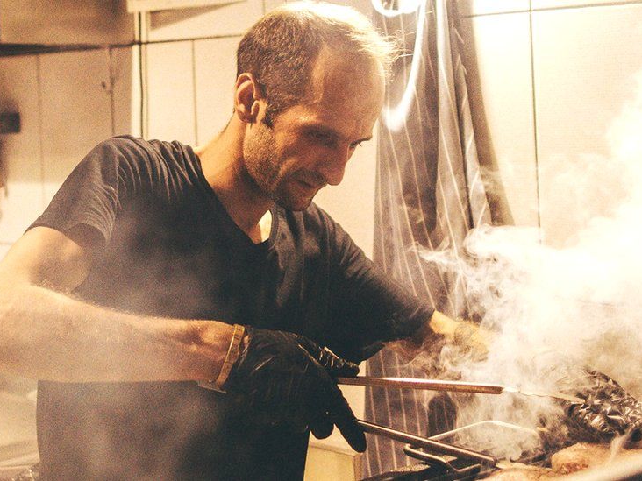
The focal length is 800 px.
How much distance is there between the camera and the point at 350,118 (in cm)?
167

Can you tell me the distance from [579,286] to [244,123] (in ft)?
2.92

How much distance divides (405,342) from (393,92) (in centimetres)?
64

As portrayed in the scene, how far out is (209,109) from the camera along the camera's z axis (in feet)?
9.27

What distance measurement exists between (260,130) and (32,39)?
1.40 metres

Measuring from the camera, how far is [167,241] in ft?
5.61

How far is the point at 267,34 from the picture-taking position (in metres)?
1.76

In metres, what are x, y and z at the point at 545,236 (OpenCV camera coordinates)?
(0.58, -0.01, 2.07)

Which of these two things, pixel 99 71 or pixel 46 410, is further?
pixel 99 71

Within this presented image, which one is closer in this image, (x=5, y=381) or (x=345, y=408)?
(x=345, y=408)

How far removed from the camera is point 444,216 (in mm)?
2023

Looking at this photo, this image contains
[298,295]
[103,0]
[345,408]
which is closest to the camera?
[345,408]

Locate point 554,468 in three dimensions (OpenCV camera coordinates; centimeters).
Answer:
(44, 43, 149)

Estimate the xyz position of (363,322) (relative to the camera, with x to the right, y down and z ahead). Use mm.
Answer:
(107, 207, 2008)

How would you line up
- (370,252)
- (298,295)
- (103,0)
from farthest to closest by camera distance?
(103,0) → (370,252) → (298,295)

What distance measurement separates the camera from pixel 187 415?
5.57 ft

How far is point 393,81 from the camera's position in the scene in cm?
206

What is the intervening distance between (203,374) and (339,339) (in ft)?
1.92

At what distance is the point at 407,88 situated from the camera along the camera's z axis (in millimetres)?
2041

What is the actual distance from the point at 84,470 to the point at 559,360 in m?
1.03

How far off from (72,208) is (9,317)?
0.72ft

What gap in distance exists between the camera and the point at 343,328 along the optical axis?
2.01m
